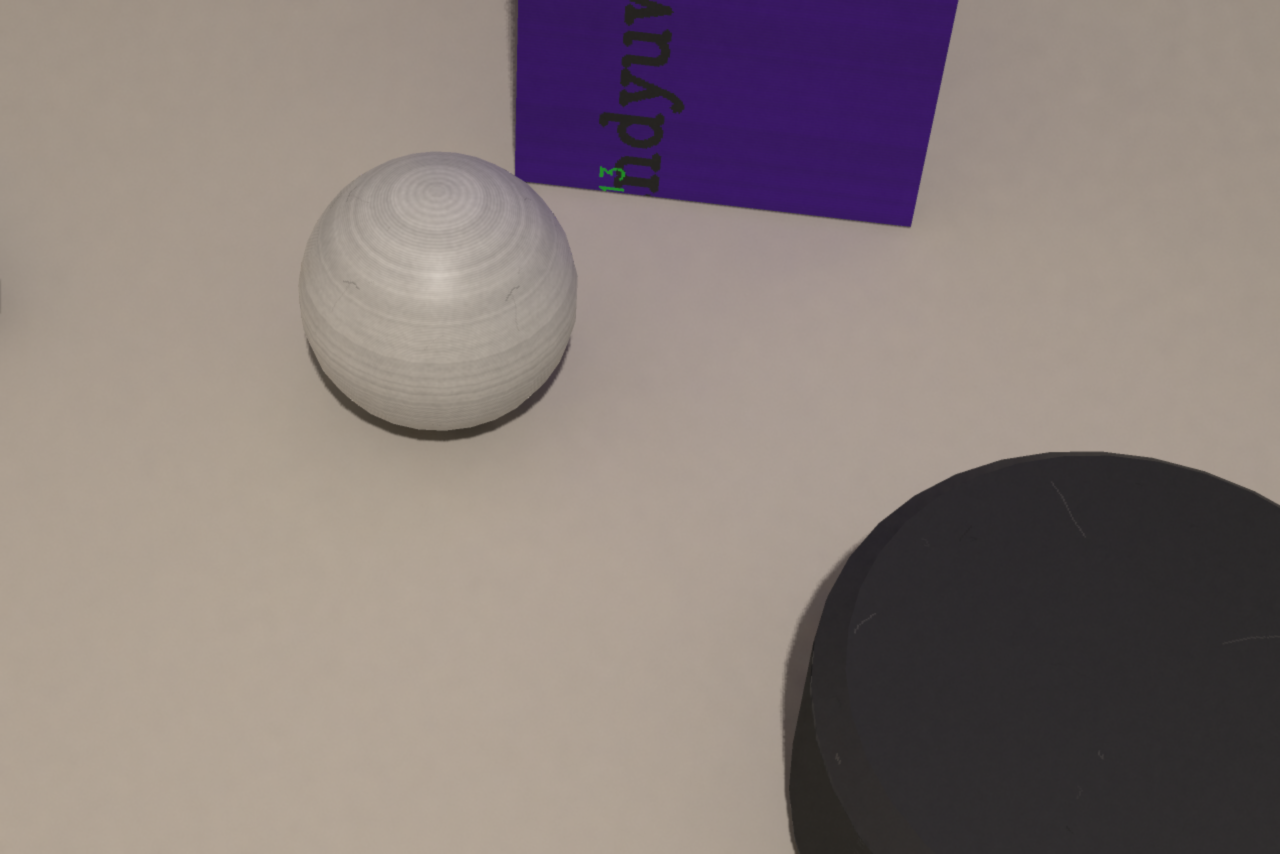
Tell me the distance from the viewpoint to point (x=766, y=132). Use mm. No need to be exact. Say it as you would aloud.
Three hundred eighty millimetres.
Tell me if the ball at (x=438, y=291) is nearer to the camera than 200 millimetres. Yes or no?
No.
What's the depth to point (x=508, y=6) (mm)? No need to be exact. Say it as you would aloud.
Four hundred twenty-five millimetres.
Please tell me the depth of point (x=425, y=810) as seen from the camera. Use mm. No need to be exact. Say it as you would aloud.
Three hundred fifteen millimetres.
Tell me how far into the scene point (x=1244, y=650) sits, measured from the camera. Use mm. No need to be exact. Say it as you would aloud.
Two hundred ninety-eight millimetres.
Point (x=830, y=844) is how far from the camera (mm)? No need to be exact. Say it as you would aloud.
Two hundred ninety-three millimetres.
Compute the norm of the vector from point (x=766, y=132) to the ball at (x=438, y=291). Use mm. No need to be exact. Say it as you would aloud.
Seventy-nine millimetres.
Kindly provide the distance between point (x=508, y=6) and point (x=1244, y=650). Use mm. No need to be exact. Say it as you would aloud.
One hundred ninety-seven millimetres.
